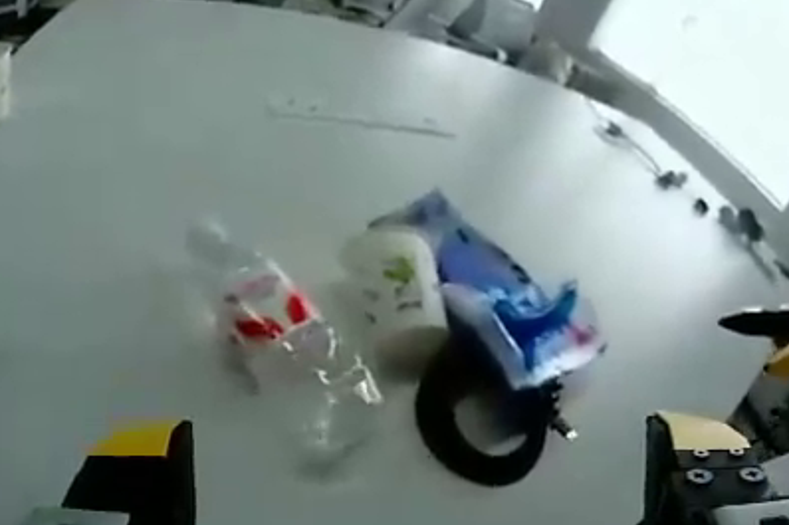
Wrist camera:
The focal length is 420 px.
If the robot collected items in top-down order as shown in the photo, which of the bottle at (298, 343) or the white cup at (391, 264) would be collected earlier?
the white cup

The blue-and-white plastic package would end up on which side, right or left, if the picture were turned through 360°?
right

In the camera's image, would moving the blue-and-white plastic package straight to the left head it toward the white cup?
yes

